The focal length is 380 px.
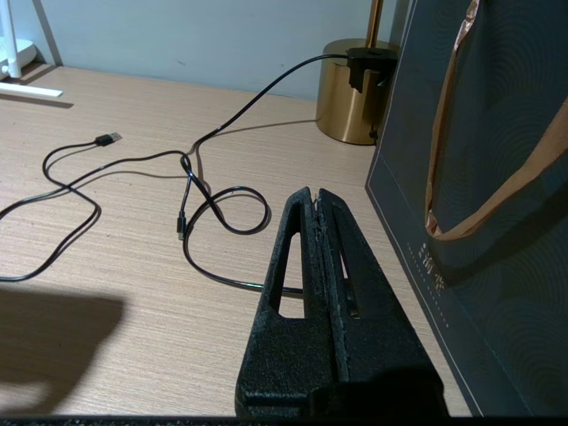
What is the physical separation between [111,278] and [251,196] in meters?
0.167

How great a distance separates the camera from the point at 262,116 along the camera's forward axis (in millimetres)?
555

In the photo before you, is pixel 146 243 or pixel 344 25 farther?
pixel 344 25

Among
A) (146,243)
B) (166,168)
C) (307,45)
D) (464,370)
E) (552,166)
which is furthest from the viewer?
(307,45)

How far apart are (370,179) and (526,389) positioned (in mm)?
257

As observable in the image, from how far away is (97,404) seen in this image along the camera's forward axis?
0.836 ft

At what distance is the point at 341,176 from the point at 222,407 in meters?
0.292

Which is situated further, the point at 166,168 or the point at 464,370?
the point at 166,168

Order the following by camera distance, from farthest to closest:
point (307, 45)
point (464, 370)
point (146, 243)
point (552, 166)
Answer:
point (307, 45) → point (146, 243) → point (464, 370) → point (552, 166)

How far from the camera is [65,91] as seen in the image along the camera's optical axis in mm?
583

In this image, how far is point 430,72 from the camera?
0.995 feet

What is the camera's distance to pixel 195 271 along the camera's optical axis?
0.345m

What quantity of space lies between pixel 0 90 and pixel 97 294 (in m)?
0.430

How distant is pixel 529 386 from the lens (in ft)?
0.724

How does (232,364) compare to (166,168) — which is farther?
(166,168)

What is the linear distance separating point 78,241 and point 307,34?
41.6cm

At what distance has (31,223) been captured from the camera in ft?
1.240

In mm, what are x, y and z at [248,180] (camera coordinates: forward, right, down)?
(450, -43, -39)

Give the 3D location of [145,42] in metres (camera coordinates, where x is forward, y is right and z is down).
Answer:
(0.611, -0.224, -0.275)

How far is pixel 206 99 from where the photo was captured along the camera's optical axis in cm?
58.4

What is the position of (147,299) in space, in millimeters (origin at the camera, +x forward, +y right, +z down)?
(320, -116, 73)

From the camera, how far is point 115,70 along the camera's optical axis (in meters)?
0.655

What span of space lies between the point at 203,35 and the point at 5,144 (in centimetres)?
31.4
